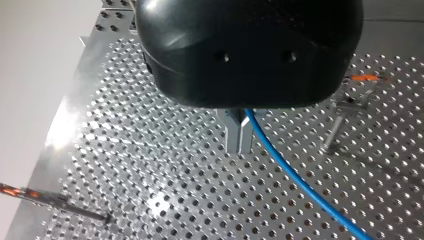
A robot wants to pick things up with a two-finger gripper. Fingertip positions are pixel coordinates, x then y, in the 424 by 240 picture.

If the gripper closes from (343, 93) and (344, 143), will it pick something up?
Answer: Yes

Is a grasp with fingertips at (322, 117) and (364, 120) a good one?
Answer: Yes

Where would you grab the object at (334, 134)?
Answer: [[321, 113], [365, 122]]

